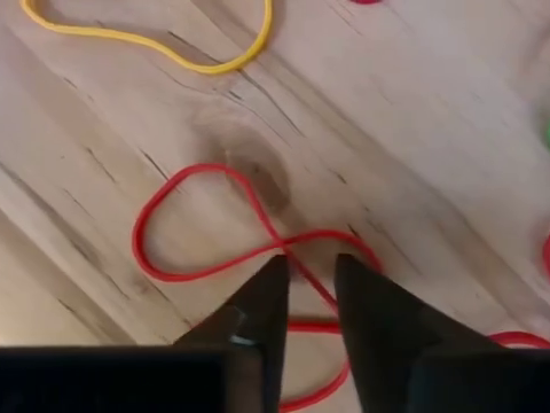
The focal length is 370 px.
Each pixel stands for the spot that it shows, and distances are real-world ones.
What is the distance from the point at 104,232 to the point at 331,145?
0.072 metres

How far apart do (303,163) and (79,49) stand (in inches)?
2.85

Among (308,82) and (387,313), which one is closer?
(387,313)

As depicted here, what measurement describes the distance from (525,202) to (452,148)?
2.5cm

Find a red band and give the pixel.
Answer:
(203,218)

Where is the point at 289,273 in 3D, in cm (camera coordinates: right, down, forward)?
(0.4, 1.8, 9.9)

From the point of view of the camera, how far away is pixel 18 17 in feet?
0.359

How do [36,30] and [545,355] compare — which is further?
[36,30]

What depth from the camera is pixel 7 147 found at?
0.372 ft

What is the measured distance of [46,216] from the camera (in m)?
0.114

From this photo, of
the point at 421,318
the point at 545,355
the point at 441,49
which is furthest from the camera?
the point at 441,49

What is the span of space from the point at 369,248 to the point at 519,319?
46 millimetres

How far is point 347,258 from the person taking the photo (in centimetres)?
10.0

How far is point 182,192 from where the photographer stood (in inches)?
4.27

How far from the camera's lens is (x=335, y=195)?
4.09 inches

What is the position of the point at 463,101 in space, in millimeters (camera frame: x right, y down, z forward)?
(51, -28, 98)

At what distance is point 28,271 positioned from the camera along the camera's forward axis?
0.381ft

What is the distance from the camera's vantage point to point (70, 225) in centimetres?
11.3
